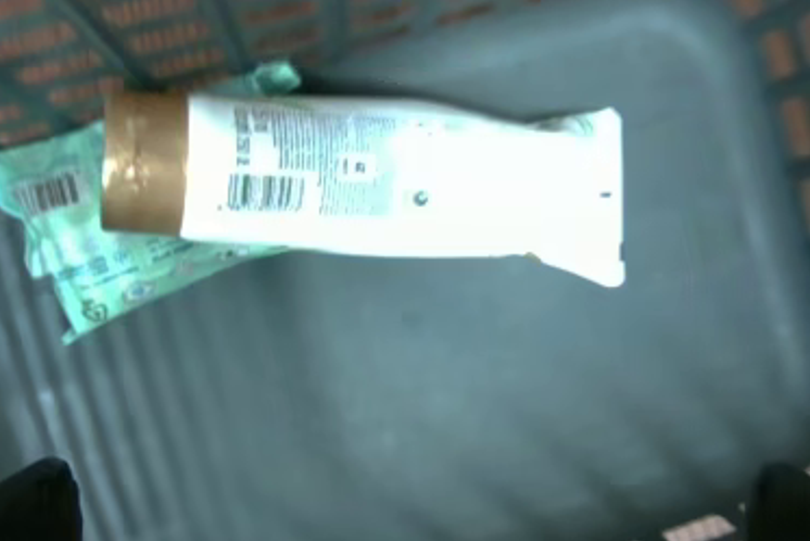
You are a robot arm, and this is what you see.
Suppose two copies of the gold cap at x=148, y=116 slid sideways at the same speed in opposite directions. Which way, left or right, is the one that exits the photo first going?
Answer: left
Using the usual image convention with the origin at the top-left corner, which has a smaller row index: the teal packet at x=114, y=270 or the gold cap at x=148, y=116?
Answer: the gold cap
